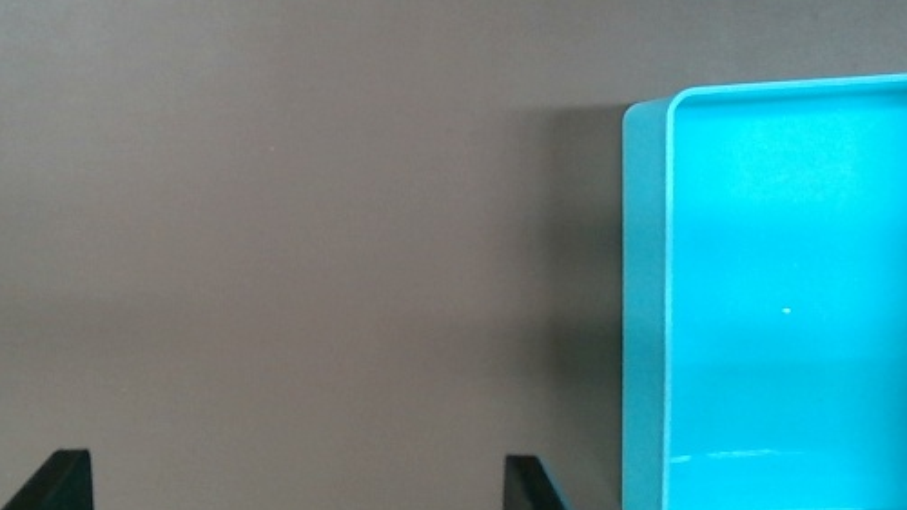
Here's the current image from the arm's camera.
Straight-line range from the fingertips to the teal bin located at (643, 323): 33.5 cm.
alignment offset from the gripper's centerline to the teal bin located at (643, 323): 19.6 cm to the right and 4.0 cm down.
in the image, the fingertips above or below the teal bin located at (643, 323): Below.
